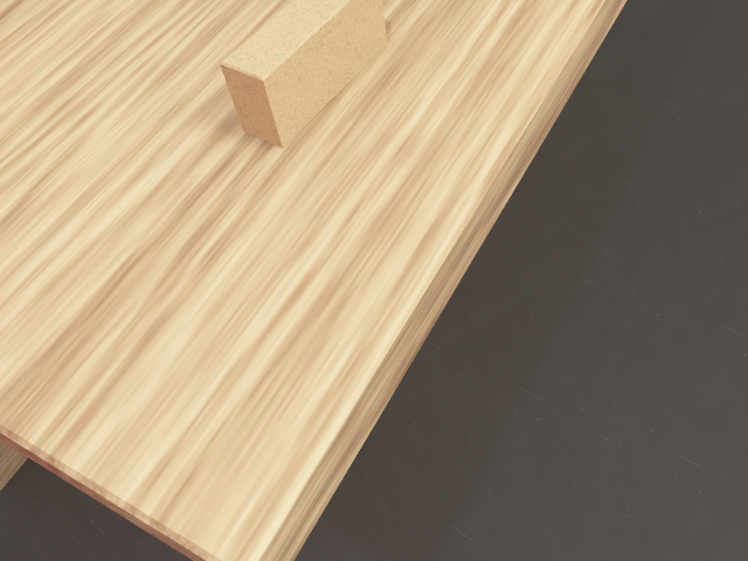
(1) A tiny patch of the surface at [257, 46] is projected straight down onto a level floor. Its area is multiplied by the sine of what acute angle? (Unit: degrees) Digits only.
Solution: 90
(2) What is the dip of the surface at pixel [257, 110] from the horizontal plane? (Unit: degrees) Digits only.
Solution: 90
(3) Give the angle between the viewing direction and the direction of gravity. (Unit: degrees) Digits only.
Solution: 37
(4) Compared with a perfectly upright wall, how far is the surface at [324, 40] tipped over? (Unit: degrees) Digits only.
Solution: 0
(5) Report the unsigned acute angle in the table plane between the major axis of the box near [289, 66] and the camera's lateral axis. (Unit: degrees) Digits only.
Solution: 55
